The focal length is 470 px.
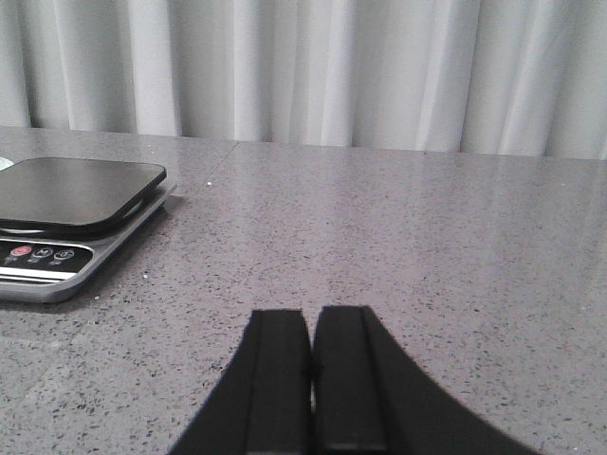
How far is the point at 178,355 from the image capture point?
0.258 m

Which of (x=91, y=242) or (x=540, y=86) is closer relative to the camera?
(x=91, y=242)

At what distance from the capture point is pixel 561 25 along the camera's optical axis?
24.34 inches

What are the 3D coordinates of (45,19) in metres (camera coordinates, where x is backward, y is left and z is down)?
(-0.681, 0.370, -0.285)

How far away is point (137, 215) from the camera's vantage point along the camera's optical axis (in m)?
0.369

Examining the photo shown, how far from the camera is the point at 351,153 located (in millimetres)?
663

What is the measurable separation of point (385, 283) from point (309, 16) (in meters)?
0.449

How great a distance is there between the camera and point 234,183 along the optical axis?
521 mm

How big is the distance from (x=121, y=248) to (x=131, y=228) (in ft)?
0.078

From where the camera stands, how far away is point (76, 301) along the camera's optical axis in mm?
299

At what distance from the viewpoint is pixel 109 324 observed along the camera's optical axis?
0.919ft

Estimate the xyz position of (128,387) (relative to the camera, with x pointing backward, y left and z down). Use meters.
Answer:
(-0.236, 0.086, 0.086)

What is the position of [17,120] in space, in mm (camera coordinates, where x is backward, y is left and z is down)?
(-724, 435, -147)

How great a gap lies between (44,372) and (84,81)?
568mm

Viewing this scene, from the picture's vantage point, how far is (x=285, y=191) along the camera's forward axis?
1.652 feet

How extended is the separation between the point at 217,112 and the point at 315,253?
41.9cm

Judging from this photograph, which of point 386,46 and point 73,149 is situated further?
point 386,46

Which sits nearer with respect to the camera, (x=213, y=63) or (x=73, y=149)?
(x=73, y=149)

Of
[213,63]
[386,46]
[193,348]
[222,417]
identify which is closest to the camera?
[222,417]

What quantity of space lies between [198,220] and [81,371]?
0.646 ft

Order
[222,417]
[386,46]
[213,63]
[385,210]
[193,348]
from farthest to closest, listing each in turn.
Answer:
[213,63] → [386,46] → [385,210] → [193,348] → [222,417]

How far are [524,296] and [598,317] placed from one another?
4.5 centimetres

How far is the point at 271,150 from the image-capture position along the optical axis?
65.9 cm
